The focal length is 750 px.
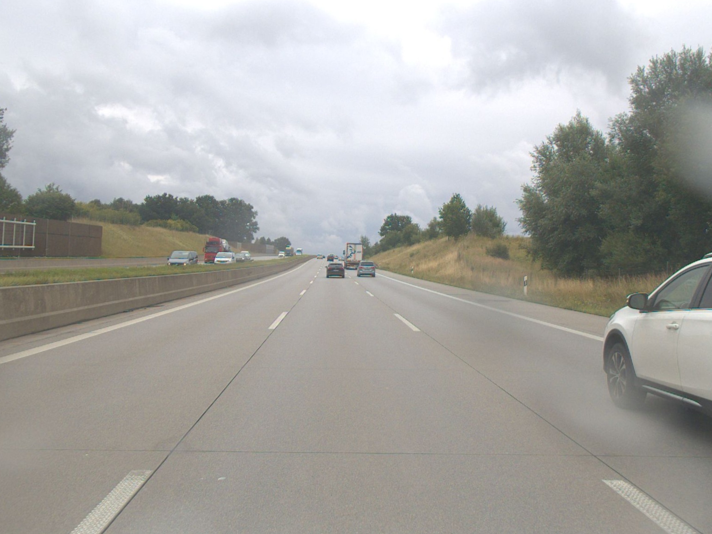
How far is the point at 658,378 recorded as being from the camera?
7558 millimetres

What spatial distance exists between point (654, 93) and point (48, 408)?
150ft

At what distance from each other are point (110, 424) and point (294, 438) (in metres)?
1.83

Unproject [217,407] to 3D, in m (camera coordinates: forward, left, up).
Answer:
(8.08, 1.50, -1.44)

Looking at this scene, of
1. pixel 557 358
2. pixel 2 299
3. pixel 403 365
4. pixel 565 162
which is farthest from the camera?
pixel 565 162

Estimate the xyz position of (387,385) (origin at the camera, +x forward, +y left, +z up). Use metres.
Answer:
(9.54, -0.40, -1.44)

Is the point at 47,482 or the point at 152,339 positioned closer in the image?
the point at 47,482

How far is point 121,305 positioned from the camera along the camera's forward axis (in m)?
22.6

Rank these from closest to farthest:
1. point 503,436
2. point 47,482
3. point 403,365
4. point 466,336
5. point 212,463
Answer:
point 47,482
point 212,463
point 503,436
point 403,365
point 466,336

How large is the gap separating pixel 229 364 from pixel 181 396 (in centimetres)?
272

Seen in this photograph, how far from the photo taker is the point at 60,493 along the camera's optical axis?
498cm

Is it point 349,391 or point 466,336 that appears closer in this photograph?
point 349,391

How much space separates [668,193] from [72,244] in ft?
194

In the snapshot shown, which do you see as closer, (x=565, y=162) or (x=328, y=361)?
(x=328, y=361)

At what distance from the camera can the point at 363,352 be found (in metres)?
13.2

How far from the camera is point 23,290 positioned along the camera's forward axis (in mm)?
15535

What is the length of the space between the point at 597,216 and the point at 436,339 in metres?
41.8

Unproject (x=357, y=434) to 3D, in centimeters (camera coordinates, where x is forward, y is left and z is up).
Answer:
(679, -2, -144)

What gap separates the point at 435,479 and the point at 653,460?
1903 millimetres

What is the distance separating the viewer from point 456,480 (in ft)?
17.6

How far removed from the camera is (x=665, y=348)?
7.44m

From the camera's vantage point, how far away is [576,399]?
29.0 ft

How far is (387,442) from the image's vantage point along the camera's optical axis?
6.51 meters
